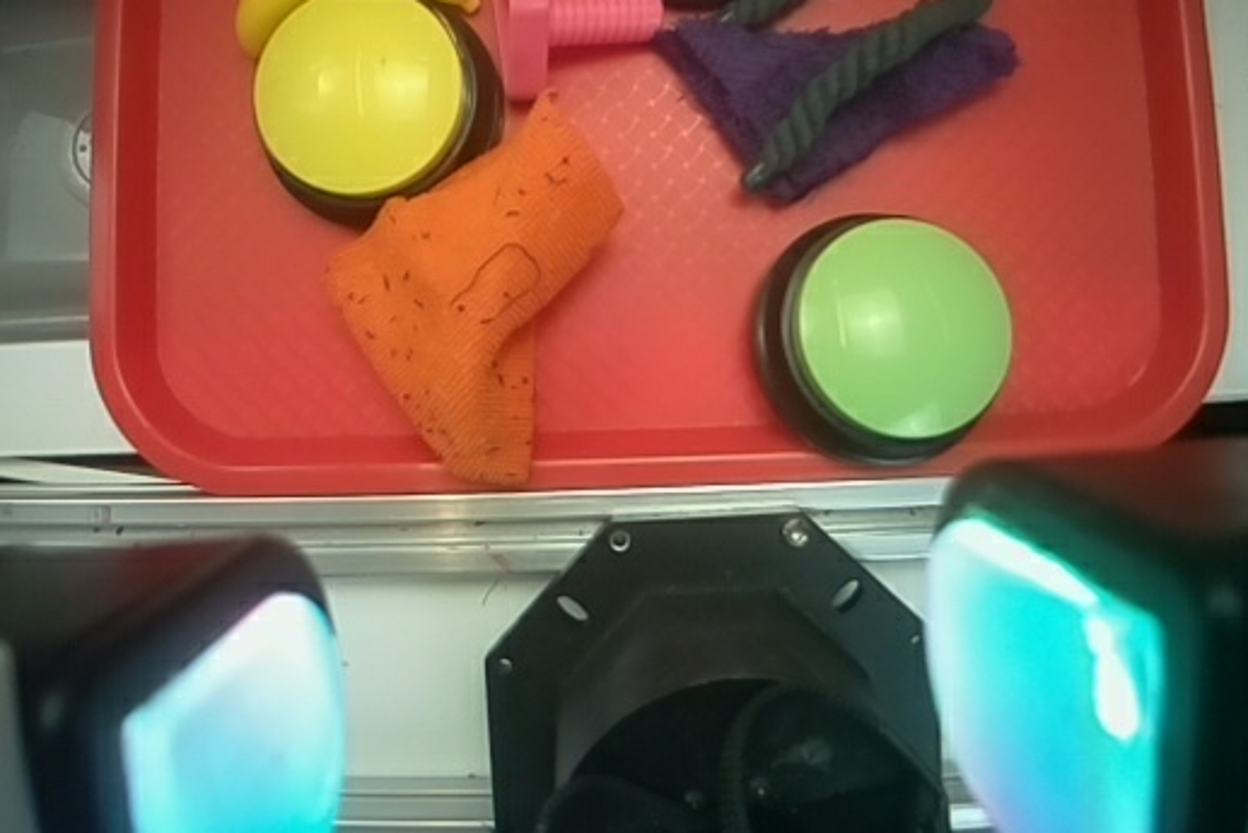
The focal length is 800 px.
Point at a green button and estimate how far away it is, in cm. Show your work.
Position in the image: (901, 317)
Edges: (803, 278), (1002, 378)
Size in the image = √((1002 - 803)² + (378 - 278)²) = 223 px
Real size ≈ 6.9 cm
Distance from the camera = focal length × real size / size in the image = 800 × 6.9 / 223 = 24.8 cm
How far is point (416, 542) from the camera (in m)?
0.272
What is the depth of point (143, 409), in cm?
26.6
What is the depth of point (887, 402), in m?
0.243
